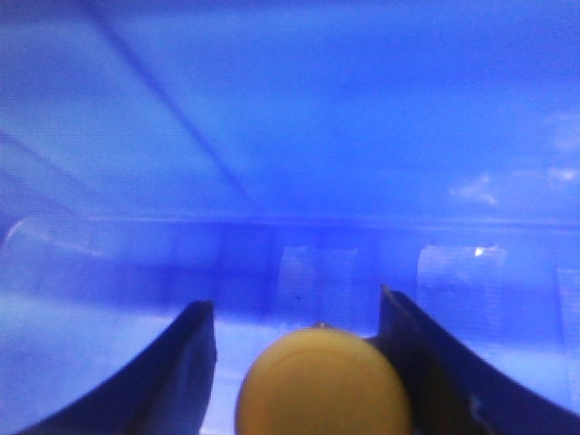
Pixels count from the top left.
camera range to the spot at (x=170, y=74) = 10 centimetres.
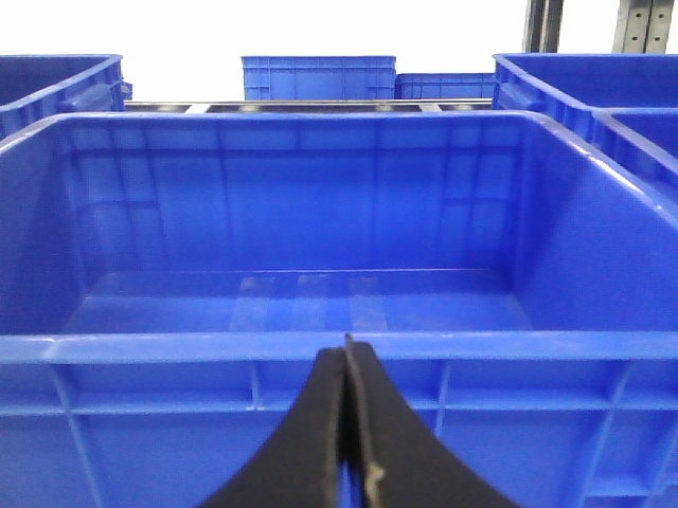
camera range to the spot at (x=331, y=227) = 50 centimetres.
